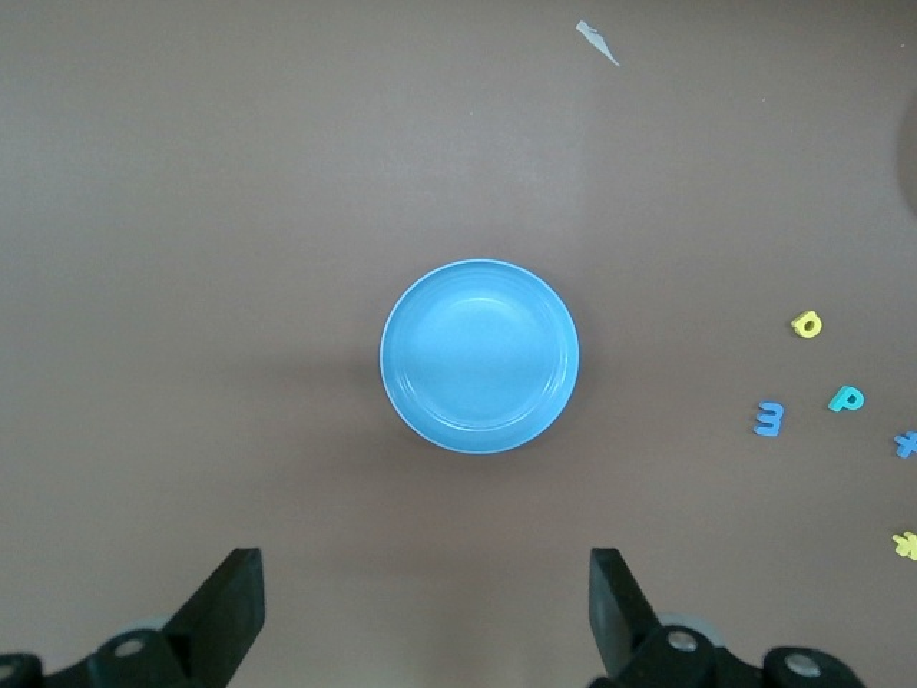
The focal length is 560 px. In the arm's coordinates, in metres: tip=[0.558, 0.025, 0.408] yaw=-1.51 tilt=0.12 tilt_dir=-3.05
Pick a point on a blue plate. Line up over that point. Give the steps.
Blue plate: at (479, 351)
Going straight down, the gripper lands at: (450, 329)
Offset right in the image ≈ 0.028 m
Offset up in the image ≈ -0.024 m
Image right, in the arm's axes = (cos(yaw), sin(yaw)) = (cos(-1.51), sin(-1.51)) = (0.061, -0.998)
Image up, in the arm's axes = (-sin(yaw), cos(yaw)) = (0.998, 0.061)
Move = offset right * image right + offset up * image up = 0.028 * (0.061, -0.998) + (-0.024) * (0.998, 0.061) = (-0.022, -0.029) m
Goal = tip + move = (0.558, 0.025) + (-0.022, -0.029) = (0.536, -0.004) m
Distance to move = sqrt((-0.022)^2 + (-0.029)^2) = 0.036 m
Lined up already (within 0.02 m)? 0.036 >= 0.02, so no
